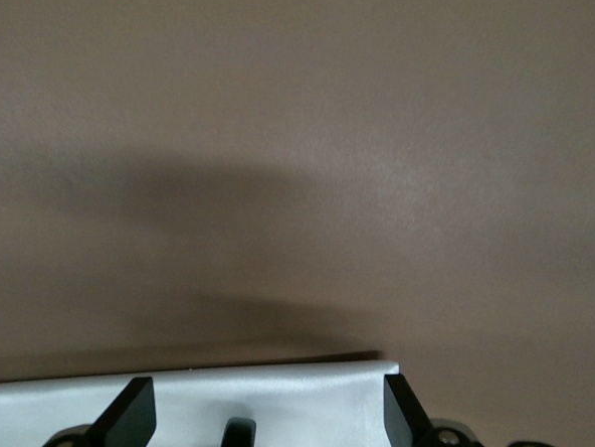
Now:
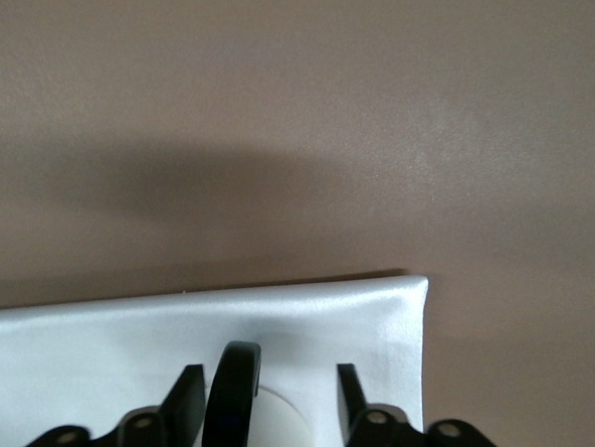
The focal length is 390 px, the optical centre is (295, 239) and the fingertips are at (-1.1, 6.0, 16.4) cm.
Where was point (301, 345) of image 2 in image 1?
[291, 421]
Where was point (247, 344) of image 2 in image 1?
[245, 420]
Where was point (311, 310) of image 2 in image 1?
[299, 390]
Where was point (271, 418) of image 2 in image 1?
out of view
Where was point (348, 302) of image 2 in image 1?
[331, 383]
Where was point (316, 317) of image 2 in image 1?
[304, 397]
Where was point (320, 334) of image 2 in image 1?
[307, 411]
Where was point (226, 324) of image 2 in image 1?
[227, 402]
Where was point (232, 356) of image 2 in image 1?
[233, 432]
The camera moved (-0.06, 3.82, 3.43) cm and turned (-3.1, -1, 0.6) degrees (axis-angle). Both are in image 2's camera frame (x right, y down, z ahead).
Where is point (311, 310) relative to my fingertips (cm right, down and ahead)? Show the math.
Same point in image 1: (299, 390)
Lens distortion: small
Without the rotation = (299, 390) rotated by (3.1, 1, -0.6) degrees = (307, 366)
Parallax in y = 366 − 310 = 56 px
Pixels from centre = 366 − 239 = 127 px
Depth = (focal length × move down − pixels from centre × move ahead) / parallax = (390 × 3.82 − 127 × 3.43) / 56 = (1489.8 − 435.61) / 56 = 1054.19 / 56 = 18.8 cm
Right of the camera = (x − centre x) × depth / focal length = (311 − 295) × 18.8 / 390 = 0.8 cm
Down from the camera = (y − centre y) × depth / focal length = (310 − 239) × 18.8 / 390 = 3.4 cm
Offset = (right, down, depth) − fingertips = (0.8, 3.4, 18.8) − (-1.1, 6.0, 16.4) = (1.9, -2.6, 2.4) cm
If I closed now, would that point be between the fingertips? no
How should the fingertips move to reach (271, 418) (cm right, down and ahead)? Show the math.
Same point in image 1: out of view, so can't triangulate
Depth by eye ≈ 19.4 cm
Right of the camera = (x − centre x) × depth / focal length = (271 − 295) × 19.4 / 390 = -1.2 cm
Down from the camera = (y − centre y) × depth / focal length = (418 − 239) × 19.4 / 390 = 8.9 cm
Offset = (right, down, depth) − fingertips = (-1.2, 8.9, 19.4) − (-1.1, 6.0, 16.4) = (-0.1, 2.9, 3.0) cm
If I closed now, would that point be between the fingertips? no
